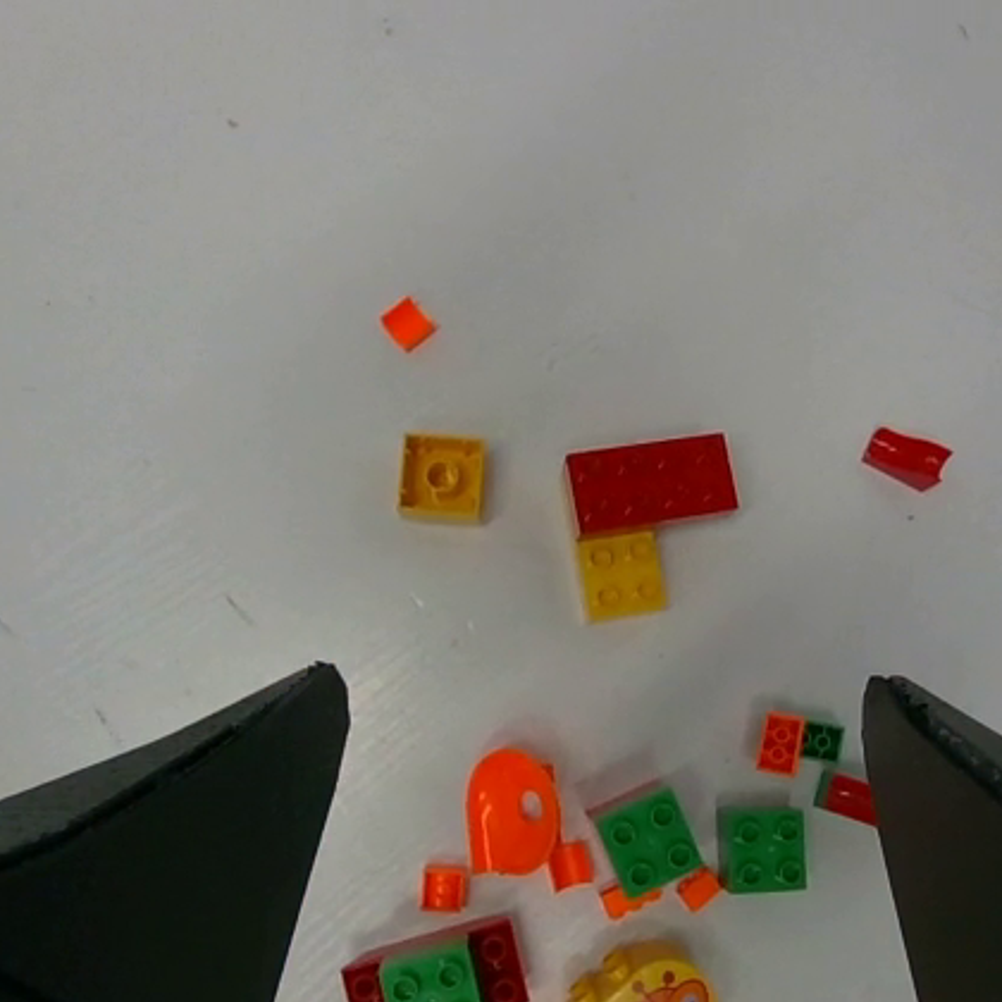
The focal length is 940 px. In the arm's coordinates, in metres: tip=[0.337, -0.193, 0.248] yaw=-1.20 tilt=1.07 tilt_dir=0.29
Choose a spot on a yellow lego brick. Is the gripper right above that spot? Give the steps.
Yellow lego brick: at (437, 487)
Going straight down, the gripper lands at: (544, 727)
Gap right in the picture ≈ -0.046 m
Gap up in the picture ≈ 0.094 m
Picture right, in the arm's axes = (cos(yaw), sin(yaw)) = (cos(-1.20), sin(-1.20)) = (0.362, -0.932)
Picture up, in the arm's axes = (-sin(yaw), cos(yaw)) = (0.932, 0.362)
Move = gap right · picture right + gap up · picture up = -0.046 · (0.362, -0.932) + 0.094 · (0.932, 0.362) = (0.071, 0.077) m
Target = tip + move = (0.337, -0.193) + (0.071, 0.077) = (0.408, -0.116) m
Length of the move = √(0.071² + 0.077²) = 0.105 m
Lined up (within 0.02 m)? 0.105 ≥ 0.02, so no
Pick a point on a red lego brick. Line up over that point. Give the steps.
Red lego brick: at (654, 483)
Going straight down, the gripper lands at: (544, 727)
Gap right in the picture ≈ 0.038 m
Gap up in the picture ≈ 0.093 m
Picture right, in the arm's axes = (cos(yaw), sin(yaw)) = (cos(-1.20), sin(-1.20)) = (0.362, -0.932)
Picture up, in the arm's axes = (-sin(yaw), cos(yaw)) = (0.932, 0.362)
Move = gap right · picture right + gap up · picture up = 0.038 · (0.362, -0.932) + 0.093 · (0.932, 0.362) = (0.100, -0.002) m
Target = tip + move = (0.337, -0.193) + (0.100, -0.002) = (0.437, -0.195) m
Length of the move = √(0.100² + (-0.002)²) = 0.100 m
Lined up already (within 0.02 m)? 0.100 ≥ 0.02, so no
